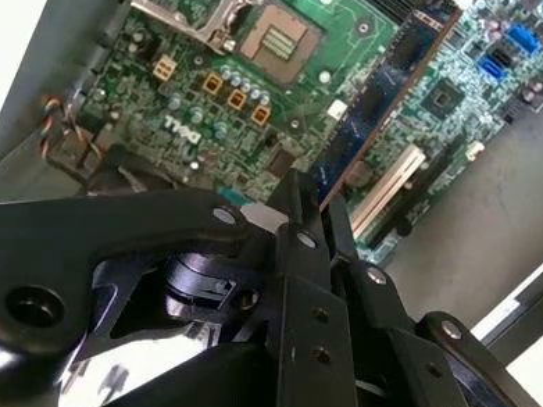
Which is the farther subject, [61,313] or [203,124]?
[203,124]

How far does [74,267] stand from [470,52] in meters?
0.330

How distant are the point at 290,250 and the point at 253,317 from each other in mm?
21

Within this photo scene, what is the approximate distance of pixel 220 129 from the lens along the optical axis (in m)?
0.368

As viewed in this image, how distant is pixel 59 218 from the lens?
0.285ft

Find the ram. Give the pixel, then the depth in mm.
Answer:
(390, 82), 149 mm

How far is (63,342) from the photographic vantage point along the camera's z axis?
6.8 cm

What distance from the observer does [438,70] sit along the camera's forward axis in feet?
1.171

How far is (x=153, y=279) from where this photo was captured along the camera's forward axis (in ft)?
0.355

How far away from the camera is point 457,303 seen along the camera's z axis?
12.86 inches

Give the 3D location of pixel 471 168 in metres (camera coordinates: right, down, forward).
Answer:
(0.141, -0.024, 0.385)

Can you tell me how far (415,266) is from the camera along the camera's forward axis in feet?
1.270

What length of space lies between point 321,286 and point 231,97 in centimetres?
26.5

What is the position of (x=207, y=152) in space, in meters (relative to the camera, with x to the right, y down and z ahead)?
(-0.044, -0.035, 0.381)

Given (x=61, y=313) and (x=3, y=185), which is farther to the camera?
(x=3, y=185)

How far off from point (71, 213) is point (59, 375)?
0.029 m

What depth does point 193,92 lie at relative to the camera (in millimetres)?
364
